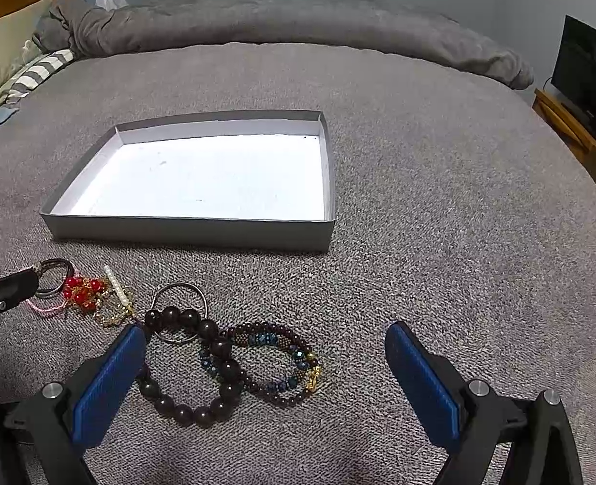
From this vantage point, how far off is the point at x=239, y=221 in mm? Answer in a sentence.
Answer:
From the viewpoint of this photo, the point at x=239, y=221 is 215 mm away.
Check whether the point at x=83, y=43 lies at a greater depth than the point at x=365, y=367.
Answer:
Yep.
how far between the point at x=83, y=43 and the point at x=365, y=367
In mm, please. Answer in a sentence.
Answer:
The vector from the point at x=83, y=43 to the point at x=365, y=367 has a length of 1252 mm.
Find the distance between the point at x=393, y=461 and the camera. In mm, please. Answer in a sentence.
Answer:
The camera sees the point at x=393, y=461 at a depth of 152 mm.
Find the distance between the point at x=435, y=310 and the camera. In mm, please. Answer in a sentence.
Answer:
The camera's distance to the point at x=435, y=310 comes out to 211 mm.
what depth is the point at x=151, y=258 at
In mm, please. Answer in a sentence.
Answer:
In this image, the depth of the point at x=151, y=258 is roughly 232 mm.
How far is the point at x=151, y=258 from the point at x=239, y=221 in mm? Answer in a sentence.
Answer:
A straight line from the point at x=151, y=258 to the point at x=239, y=221 would be 88 mm long.
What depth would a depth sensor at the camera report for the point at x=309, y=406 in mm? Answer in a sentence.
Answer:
The estimated depth of the point at x=309, y=406 from the camera is 175 mm.
